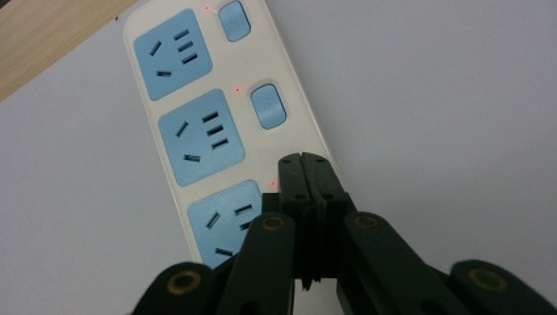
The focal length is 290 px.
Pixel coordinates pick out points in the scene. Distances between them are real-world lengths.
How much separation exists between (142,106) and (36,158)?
0.086 m

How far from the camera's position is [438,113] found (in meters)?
0.126

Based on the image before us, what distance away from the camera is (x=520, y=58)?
12.0 cm

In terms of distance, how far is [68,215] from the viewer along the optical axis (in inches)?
6.85

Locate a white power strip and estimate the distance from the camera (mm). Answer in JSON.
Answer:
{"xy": [197, 99], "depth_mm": 124}

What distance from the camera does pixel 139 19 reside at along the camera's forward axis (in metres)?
0.135

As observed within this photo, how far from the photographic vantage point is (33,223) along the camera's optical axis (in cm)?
18.0

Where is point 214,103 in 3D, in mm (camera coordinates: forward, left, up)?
(122, 27, 23)

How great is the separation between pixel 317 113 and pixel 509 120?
81mm

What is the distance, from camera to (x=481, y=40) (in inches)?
4.89

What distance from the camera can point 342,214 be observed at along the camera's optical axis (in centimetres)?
7.6

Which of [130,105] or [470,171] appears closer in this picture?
[470,171]

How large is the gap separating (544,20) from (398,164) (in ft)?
0.275

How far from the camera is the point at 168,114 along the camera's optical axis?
12.7cm

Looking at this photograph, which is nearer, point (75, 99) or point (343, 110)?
point (343, 110)

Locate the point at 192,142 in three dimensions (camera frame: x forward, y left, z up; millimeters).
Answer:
(123, 37, 7)

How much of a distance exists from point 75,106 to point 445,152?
8.34 inches
